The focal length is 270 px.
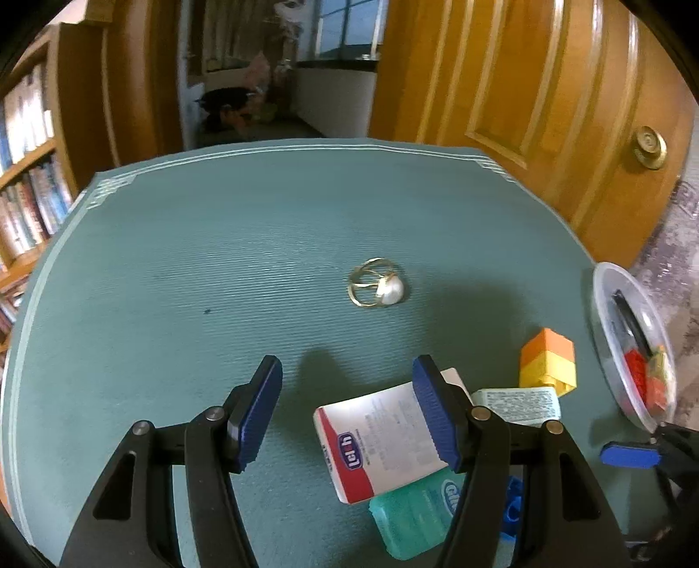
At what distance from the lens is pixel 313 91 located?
255.1cm

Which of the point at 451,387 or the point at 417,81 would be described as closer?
the point at 451,387

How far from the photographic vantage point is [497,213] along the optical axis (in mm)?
303

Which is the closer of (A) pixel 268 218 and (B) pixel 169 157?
(A) pixel 268 218

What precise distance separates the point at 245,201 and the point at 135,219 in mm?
124

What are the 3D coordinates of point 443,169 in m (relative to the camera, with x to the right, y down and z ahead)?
(0.153, -0.190, 0.368)

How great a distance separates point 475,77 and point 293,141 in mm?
471

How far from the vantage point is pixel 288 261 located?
0.636 ft

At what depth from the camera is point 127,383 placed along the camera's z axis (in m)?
0.115

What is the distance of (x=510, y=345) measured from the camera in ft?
0.563

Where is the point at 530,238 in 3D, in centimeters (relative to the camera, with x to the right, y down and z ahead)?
(23.8, -6.7, 28.0)

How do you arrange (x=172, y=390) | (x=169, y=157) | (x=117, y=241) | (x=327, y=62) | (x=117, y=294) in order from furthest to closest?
(x=327, y=62) > (x=169, y=157) > (x=117, y=241) > (x=117, y=294) > (x=172, y=390)

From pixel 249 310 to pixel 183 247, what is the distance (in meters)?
0.090

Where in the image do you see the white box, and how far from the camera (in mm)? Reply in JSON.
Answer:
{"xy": [385, 441], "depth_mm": 94}

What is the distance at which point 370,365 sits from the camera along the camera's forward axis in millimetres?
150

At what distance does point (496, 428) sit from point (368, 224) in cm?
20.1

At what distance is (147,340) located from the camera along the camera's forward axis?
0.135 metres

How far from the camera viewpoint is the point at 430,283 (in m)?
0.199
